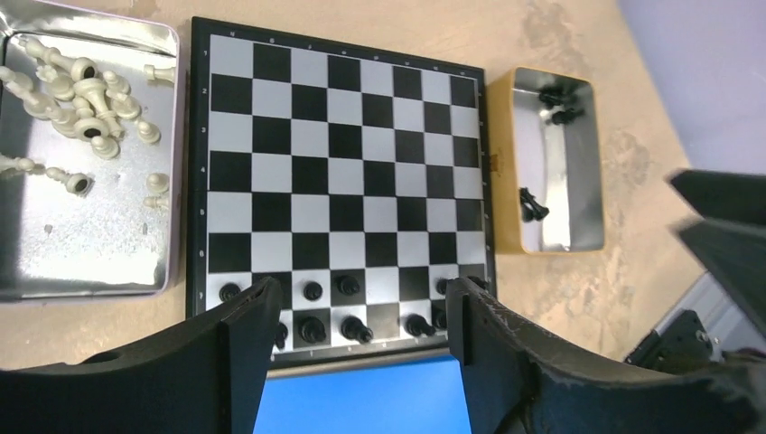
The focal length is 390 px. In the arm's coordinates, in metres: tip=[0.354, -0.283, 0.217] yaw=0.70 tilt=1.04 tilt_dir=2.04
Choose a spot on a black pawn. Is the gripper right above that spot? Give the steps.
Black pawn: at (355, 330)
Spot straight below the gripper: (296, 284)
Error right in the image: about 0.050 m
Error up in the image: about -0.038 m
Image right, in the arm's axes = (cos(yaw), sin(yaw)) = (cos(0.70), sin(0.70)) = (0.765, 0.644)
Image up, in the arm's axes = (-sin(yaw), cos(yaw)) = (-0.644, 0.765)
Move = error right * image right + error up * image up = 0.050 * (0.765, 0.644) + (-0.038) * (-0.644, 0.765) = (0.063, 0.003) m
Target = tip + move = (0.354, -0.283) + (0.063, 0.003) = (0.417, -0.280) m
Length of the move = sqrt(0.063^2 + 0.003^2) = 0.063 m
Lined up (within 0.02 m)? 0.063 >= 0.02, so no
